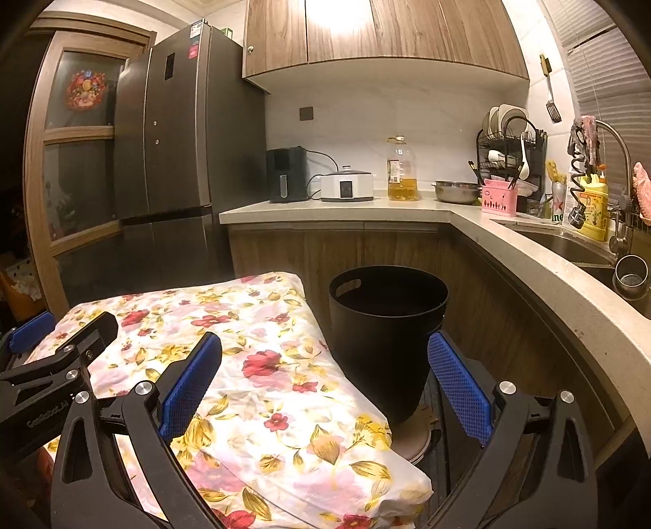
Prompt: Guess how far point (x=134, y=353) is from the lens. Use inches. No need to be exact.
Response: 14 in from the camera.

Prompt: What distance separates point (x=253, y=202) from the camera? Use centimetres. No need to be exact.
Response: That's 137 cm.

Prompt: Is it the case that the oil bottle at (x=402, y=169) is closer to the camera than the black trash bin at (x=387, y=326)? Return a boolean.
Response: False

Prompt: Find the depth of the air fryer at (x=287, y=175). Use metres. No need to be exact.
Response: Around 1.25 m.

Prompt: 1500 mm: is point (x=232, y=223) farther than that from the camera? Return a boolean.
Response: False

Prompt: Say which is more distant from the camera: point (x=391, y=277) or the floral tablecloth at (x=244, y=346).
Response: The more distant is point (x=391, y=277).

